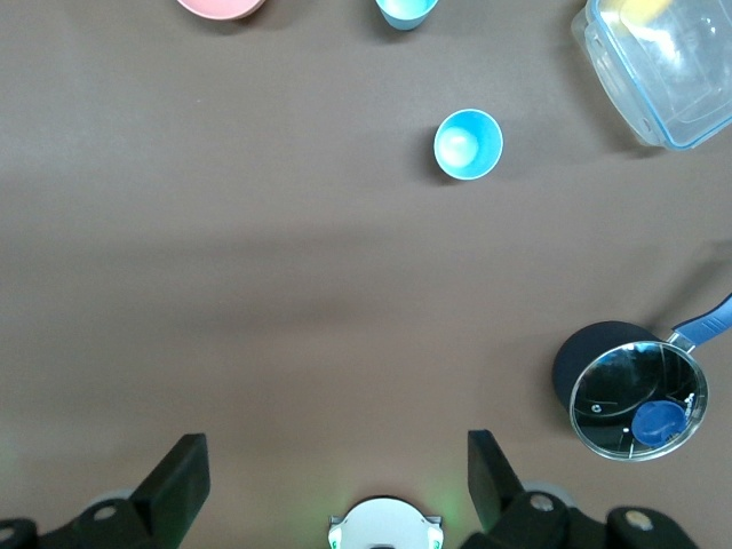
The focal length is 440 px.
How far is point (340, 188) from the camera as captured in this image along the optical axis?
59.1cm

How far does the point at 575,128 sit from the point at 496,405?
0.401 meters

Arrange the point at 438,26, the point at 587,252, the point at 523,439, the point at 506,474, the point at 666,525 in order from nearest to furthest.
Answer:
the point at 666,525 < the point at 506,474 < the point at 438,26 < the point at 587,252 < the point at 523,439

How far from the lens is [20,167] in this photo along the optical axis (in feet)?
1.985

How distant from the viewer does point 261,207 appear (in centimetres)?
60.3

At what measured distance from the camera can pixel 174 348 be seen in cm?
66.3

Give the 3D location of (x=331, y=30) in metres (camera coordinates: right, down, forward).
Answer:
(-0.047, -0.304, 0.543)

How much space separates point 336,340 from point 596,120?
17.78 inches

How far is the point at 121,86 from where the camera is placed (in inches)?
22.54

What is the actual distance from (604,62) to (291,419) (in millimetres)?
634

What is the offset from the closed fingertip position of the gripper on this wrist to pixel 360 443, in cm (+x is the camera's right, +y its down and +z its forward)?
(-0.2, 20.1, 52.5)

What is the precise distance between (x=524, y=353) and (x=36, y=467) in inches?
31.90

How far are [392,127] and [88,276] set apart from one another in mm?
485

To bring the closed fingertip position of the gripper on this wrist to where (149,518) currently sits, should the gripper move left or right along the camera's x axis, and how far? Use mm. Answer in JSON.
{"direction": "left", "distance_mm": 45}

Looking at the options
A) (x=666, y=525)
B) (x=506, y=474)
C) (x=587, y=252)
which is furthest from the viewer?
(x=587, y=252)

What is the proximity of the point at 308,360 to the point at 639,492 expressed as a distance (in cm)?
55.6

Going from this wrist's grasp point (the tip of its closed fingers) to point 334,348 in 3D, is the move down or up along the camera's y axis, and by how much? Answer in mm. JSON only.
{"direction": "down", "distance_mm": 46}

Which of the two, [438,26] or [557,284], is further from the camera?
[557,284]

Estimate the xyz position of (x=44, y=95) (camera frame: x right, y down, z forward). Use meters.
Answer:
(-0.430, -0.240, 0.581)

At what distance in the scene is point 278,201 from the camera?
600 millimetres

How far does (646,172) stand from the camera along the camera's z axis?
0.564 m

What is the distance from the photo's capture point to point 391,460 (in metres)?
0.695

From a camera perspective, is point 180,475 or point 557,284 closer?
point 180,475

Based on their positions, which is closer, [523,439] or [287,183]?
[287,183]

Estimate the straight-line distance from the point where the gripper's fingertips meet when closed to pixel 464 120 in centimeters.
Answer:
46.8

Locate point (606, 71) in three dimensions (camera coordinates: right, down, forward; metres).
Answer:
(0.278, -0.240, 0.513)

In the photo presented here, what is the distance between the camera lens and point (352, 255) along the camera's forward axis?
24.17 inches
